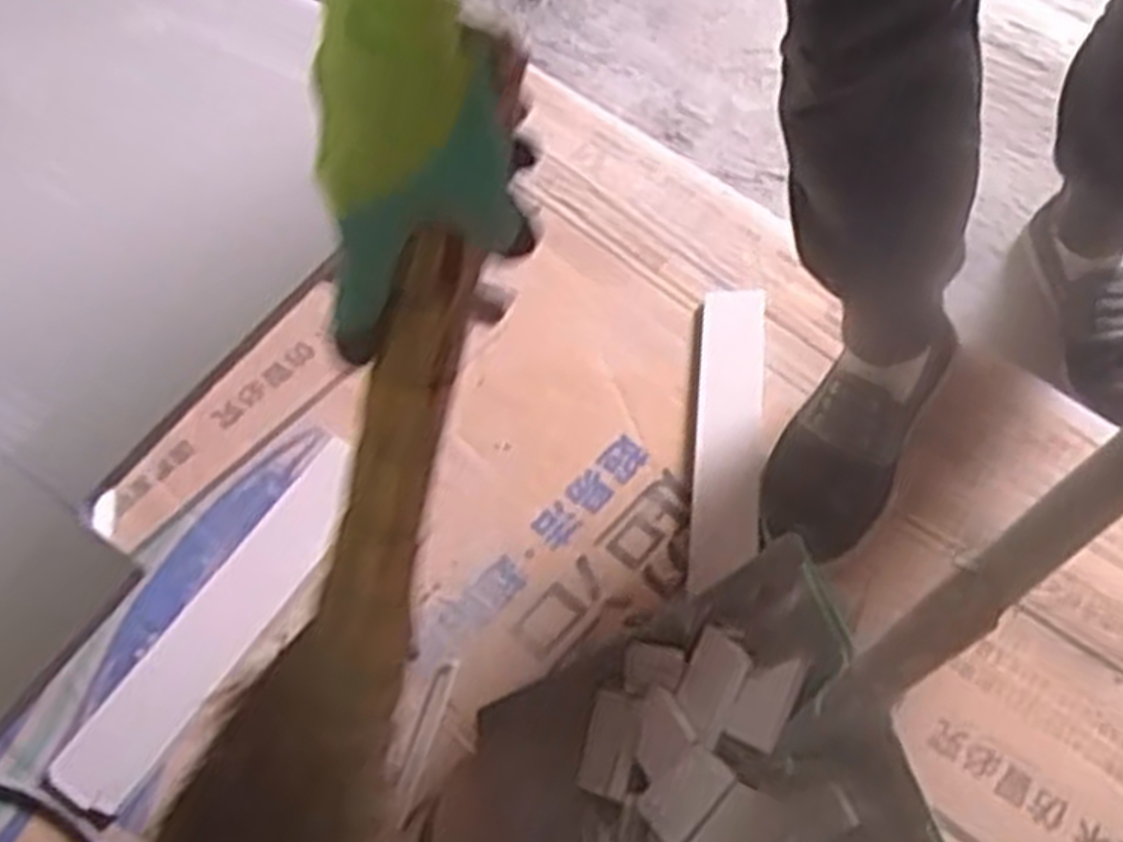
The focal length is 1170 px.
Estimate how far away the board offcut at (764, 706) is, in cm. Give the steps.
Endpoints: (796, 658), (749, 747)
True size ≈ 6.6 cm
Size in the image = √((796 − 749)² + (747 − 658)²) = 101 px
Distance from the camera = focal length × true size / size in the image = 1170 × 6.6 / 101 = 76.5 cm
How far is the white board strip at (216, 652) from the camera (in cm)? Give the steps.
Endpoints: (350, 448), (62, 798)
True size ≈ 34.1 cm
Size in the image = √((350 − 62)² + (798 − 448)²) = 453 px
Distance from the camera = focal length × true size / size in the image = 1170 × 34.1 / 453 = 88.1 cm
